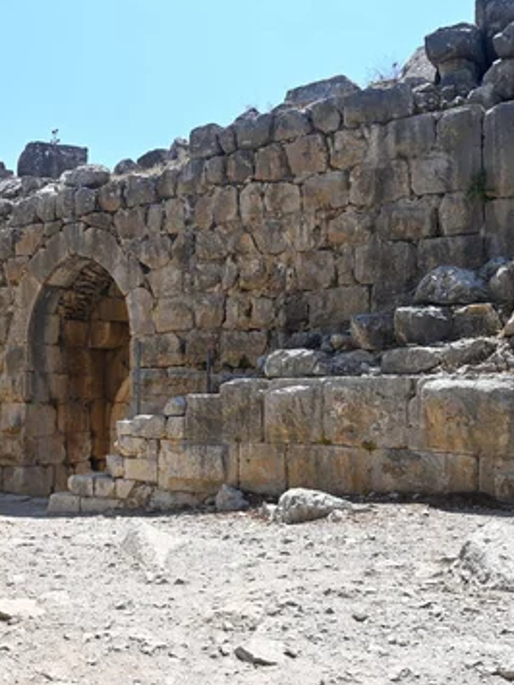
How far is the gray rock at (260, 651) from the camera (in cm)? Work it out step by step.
Edges: (234, 652), (285, 654)
Real size ≈ 20.2 cm
Size in the image = √((285 - 234)² + (654 - 652)²) = 51 px
Focal length ≈ 920 px
Distance = focal length × real size / size in the image = 920 × 20.2 / 51 = 364.4 cm
